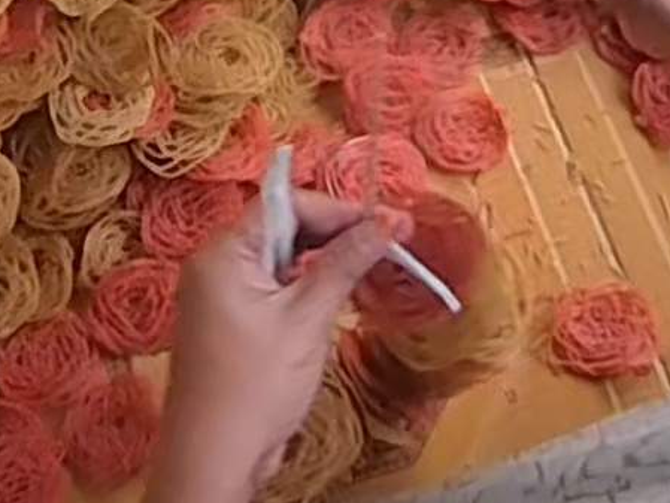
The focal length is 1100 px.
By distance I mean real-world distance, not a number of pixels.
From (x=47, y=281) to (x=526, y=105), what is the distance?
316 mm

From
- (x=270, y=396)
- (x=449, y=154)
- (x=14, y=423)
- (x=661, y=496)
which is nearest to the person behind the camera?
(x=270, y=396)

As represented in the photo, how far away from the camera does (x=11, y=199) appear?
1.992 feet

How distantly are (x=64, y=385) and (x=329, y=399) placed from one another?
0.186m

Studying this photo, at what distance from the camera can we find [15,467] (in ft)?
1.984

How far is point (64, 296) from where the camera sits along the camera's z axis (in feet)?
2.112

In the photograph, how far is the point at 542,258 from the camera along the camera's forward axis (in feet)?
2.175

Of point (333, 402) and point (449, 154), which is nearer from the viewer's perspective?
point (333, 402)

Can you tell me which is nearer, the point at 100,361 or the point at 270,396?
the point at 270,396

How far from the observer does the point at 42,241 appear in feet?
2.111

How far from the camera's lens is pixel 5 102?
579 millimetres

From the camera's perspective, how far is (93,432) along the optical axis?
62.9cm

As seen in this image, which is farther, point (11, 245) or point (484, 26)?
point (484, 26)

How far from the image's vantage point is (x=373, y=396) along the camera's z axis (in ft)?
1.869

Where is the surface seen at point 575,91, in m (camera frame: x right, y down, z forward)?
(0.152, -0.102, 0.702)

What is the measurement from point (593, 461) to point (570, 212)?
22.4 cm

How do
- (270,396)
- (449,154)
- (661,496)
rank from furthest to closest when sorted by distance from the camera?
(449,154), (661,496), (270,396)

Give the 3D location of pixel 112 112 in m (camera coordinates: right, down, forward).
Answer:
(-0.129, -0.080, 0.626)

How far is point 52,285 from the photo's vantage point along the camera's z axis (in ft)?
2.108

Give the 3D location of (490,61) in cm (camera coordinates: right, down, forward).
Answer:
(10.0, -12.2, 70.7)

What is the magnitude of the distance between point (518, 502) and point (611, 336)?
189 mm

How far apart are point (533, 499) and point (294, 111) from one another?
0.296 m

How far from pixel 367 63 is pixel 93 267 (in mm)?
210
